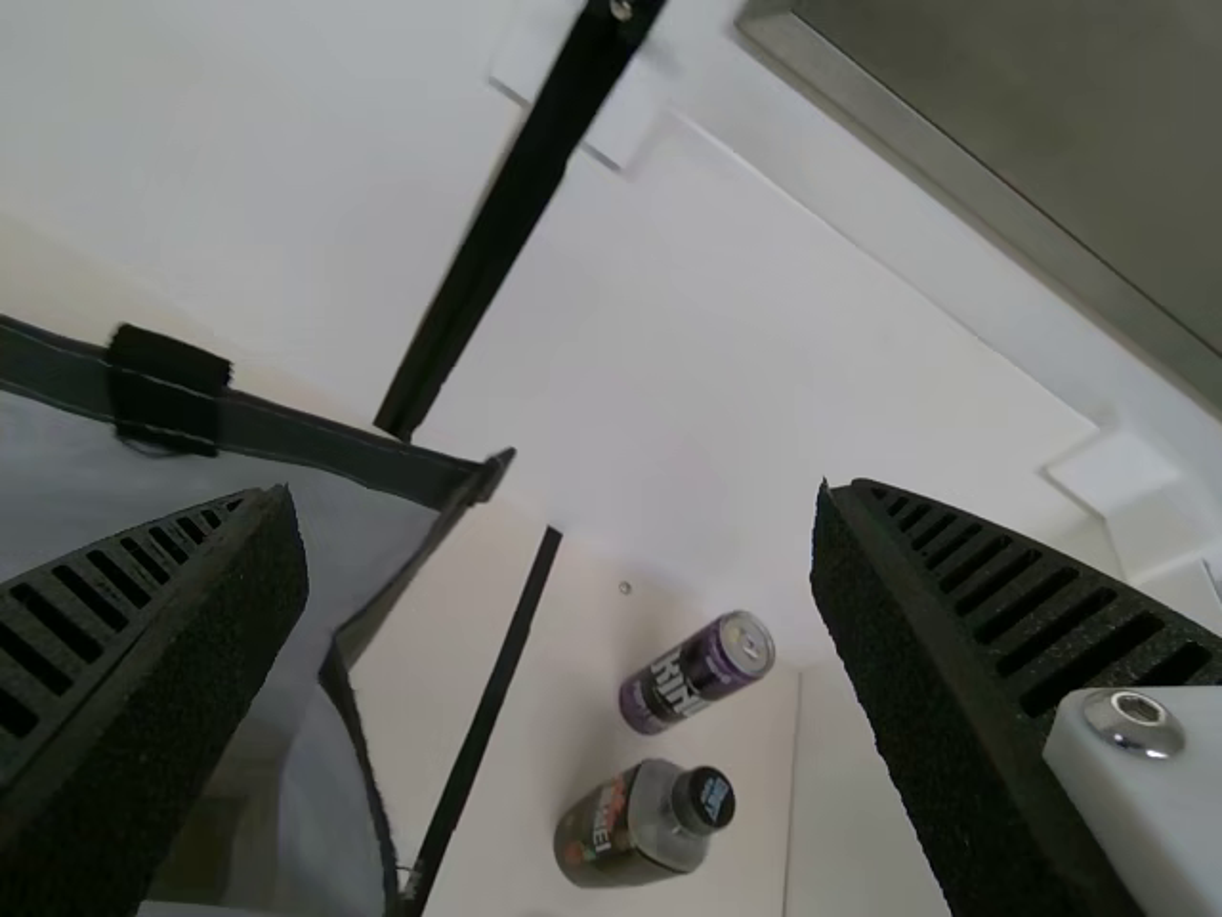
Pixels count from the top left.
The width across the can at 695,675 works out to 5.4 centimetres.
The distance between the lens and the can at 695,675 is 59.7 centimetres.
